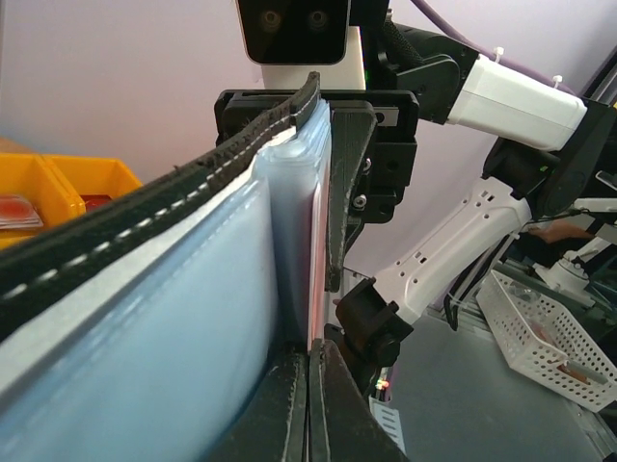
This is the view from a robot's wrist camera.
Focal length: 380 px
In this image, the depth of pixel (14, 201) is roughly 53.8 cm.
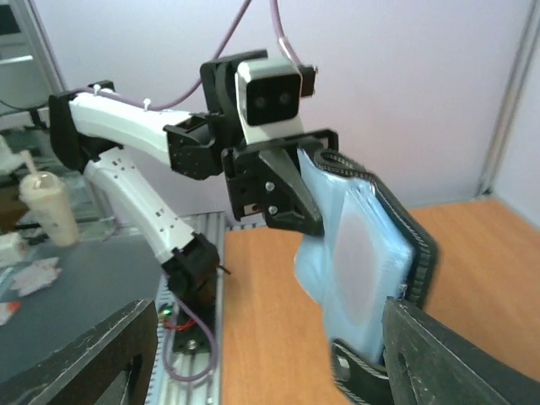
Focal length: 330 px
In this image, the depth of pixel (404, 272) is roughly 12.9 cm.
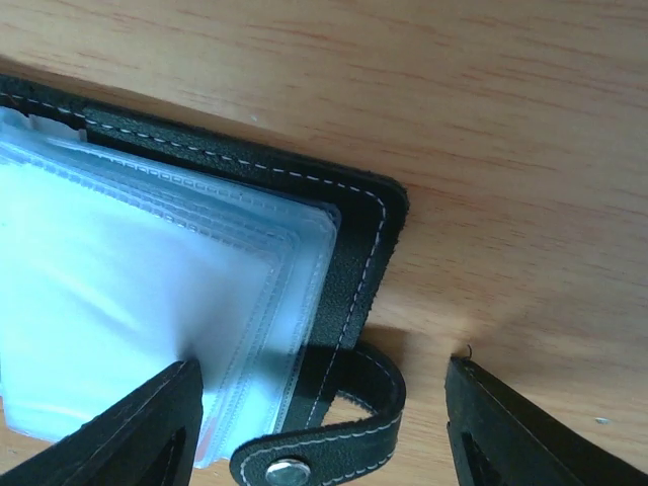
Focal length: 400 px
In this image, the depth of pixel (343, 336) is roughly 8.8 cm.
